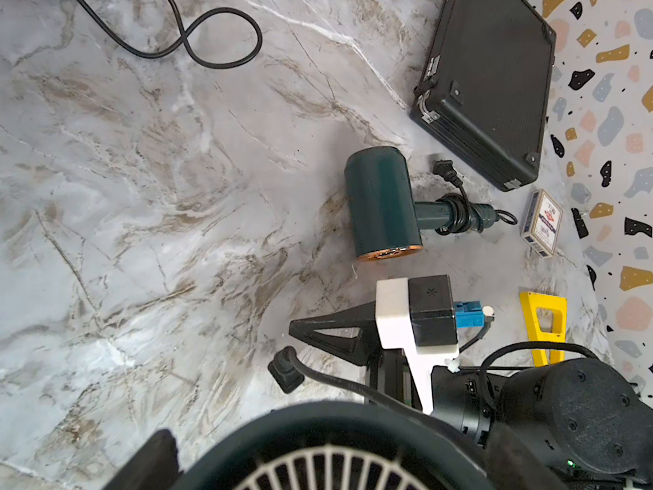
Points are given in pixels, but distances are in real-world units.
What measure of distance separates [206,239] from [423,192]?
29.9 cm

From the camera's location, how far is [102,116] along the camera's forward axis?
351 mm

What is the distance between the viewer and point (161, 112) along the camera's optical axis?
376mm

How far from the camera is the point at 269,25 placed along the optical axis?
0.452 meters

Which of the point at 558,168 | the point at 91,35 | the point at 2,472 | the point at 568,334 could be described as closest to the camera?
the point at 2,472

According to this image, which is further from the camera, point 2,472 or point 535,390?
point 2,472

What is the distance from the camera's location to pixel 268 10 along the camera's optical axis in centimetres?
45.4

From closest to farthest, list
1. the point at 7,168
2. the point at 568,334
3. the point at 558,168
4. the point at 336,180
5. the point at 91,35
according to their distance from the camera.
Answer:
the point at 7,168, the point at 91,35, the point at 336,180, the point at 568,334, the point at 558,168

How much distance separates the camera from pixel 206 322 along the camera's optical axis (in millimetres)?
368

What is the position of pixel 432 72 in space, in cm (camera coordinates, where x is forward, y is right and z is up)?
(51.9, 14.5, 22.1)

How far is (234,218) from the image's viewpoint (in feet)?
1.295

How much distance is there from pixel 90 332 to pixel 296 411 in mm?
312

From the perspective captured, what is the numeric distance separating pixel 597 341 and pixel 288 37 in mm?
682

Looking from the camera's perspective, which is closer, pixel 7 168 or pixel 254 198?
pixel 7 168

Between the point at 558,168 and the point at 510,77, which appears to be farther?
the point at 558,168

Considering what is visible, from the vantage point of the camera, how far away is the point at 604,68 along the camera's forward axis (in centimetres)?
65.8

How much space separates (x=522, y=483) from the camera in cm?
7.3

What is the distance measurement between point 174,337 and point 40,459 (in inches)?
4.70

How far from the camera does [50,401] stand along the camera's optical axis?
0.305 metres

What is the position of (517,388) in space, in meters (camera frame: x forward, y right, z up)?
(0.254, 0.125, -0.088)

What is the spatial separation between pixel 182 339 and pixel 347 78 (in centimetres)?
35.3

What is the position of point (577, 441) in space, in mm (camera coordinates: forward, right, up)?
(216, 140, -102)

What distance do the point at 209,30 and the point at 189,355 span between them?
0.318 meters
